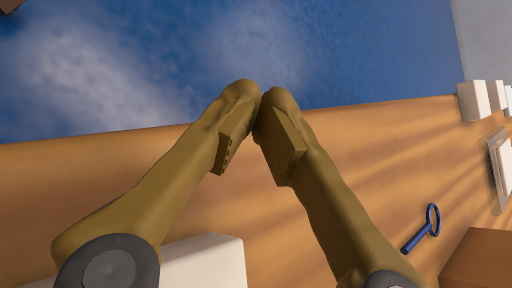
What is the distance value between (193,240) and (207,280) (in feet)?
0.093

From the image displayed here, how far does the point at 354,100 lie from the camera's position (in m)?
1.788

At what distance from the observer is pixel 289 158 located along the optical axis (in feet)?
0.336

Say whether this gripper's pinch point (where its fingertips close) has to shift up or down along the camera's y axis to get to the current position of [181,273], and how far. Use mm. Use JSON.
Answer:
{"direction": "down", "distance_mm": 79}

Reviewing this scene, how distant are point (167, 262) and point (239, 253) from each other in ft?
0.132

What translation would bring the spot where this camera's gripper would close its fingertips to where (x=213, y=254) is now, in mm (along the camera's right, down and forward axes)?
(-22, 75, 5)

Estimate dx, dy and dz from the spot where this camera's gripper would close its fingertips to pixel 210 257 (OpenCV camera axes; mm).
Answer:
(-23, 76, 3)

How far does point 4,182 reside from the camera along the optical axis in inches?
4.63

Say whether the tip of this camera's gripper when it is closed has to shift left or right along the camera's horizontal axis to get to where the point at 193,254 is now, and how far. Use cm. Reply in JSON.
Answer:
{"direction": "left", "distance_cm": 3.1}

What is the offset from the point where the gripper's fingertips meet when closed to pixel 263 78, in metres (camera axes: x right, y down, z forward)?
(0.035, -0.288, 1.134)

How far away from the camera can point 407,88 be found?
7.924 ft

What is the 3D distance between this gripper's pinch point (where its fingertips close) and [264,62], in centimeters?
120.9

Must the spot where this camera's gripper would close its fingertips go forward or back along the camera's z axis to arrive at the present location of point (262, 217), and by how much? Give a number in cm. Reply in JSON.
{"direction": "forward", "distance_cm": 7.4}

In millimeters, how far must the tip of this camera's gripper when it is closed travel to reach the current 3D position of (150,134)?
72

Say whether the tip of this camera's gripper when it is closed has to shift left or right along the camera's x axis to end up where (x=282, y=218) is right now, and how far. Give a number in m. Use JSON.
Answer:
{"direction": "right", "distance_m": 0.022}

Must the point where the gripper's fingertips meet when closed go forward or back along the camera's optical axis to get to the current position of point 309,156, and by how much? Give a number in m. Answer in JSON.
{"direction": "back", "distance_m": 0.034}

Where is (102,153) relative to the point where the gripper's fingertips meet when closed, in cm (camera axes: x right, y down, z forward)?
(-8.1, 2.3, 0.9)

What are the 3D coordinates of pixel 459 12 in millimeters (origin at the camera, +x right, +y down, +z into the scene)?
(2839, -1834, 3789)

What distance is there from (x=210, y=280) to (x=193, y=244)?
0.022m

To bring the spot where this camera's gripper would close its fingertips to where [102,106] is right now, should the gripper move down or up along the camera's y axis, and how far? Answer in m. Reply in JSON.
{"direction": "up", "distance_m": 0.094}
